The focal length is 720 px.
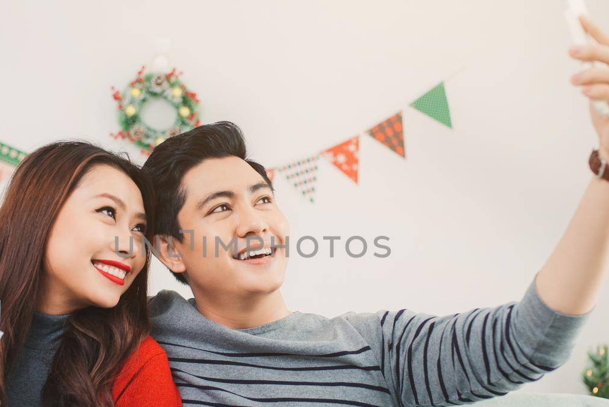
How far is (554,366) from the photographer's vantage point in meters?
1.11

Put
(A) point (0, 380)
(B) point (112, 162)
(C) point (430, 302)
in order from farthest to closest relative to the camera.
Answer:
(C) point (430, 302) > (B) point (112, 162) > (A) point (0, 380)

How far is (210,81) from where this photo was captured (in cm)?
326

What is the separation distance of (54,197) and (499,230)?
230cm

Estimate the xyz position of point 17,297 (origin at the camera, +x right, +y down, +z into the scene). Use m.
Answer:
(-0.53, 0.17, 1.27)

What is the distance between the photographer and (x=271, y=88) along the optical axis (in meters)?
3.27

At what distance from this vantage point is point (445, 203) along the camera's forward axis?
3231mm

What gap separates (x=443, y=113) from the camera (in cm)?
321

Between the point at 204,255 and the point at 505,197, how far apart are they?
2.04 m

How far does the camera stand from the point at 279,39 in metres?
3.30

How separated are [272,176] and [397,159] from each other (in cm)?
56

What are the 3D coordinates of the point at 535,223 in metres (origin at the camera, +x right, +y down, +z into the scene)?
(1.00, 0.09, 3.21)

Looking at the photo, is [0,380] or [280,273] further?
[280,273]

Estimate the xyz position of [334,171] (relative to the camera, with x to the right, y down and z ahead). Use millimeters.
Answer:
(129, -141, 3212)

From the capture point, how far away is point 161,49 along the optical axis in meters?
3.16

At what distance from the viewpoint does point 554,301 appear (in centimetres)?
105

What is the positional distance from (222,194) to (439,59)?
2011 mm

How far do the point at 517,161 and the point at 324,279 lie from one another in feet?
3.25

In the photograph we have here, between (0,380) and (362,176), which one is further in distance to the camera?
(362,176)

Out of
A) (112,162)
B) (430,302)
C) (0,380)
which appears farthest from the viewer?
(430,302)

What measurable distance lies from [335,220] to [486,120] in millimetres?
797

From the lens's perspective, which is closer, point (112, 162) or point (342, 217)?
point (112, 162)

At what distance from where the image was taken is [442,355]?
1.27 metres
